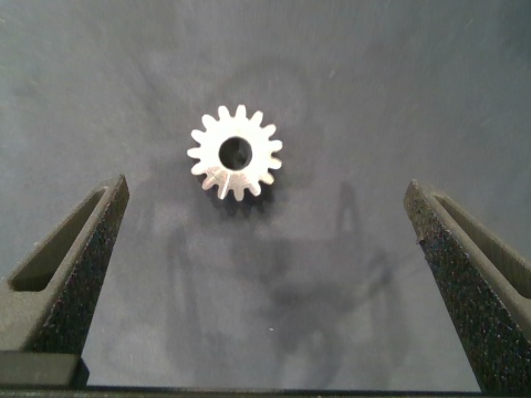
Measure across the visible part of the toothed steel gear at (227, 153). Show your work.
Actual span ≈ 3.9 cm
Opposite edges: (187, 153), (273, 153)
Span in pixels = 273 - 187 = 86 px
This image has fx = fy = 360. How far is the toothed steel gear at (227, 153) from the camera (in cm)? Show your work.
Distance = focal length * actual span / span in pixels = 360 * 3.9 / 86 = 16.3 cm
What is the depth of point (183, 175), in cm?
18.4
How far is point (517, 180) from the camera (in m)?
0.201
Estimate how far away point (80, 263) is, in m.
0.087
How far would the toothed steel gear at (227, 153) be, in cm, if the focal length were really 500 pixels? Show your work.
Distance = focal length * actual span / span in pixels = 500 * 3.9 / 86 = 22.7 cm
